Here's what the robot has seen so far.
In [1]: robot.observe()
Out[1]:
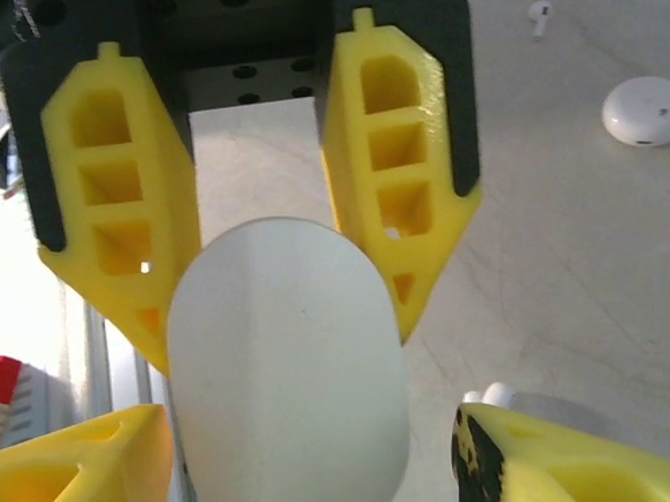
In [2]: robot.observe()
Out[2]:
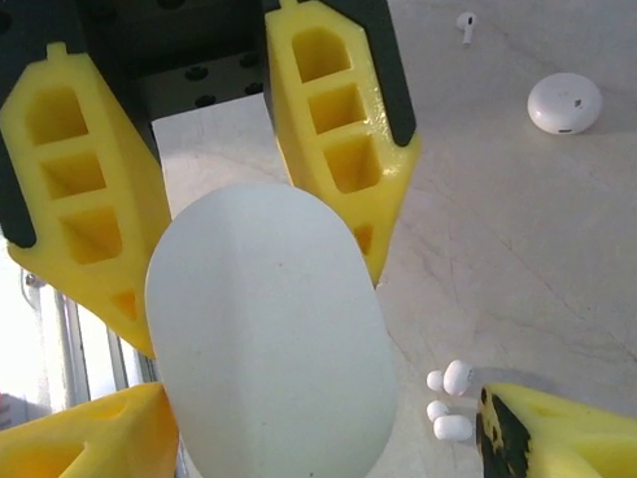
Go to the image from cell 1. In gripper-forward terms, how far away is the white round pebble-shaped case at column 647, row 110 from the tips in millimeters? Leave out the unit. 265
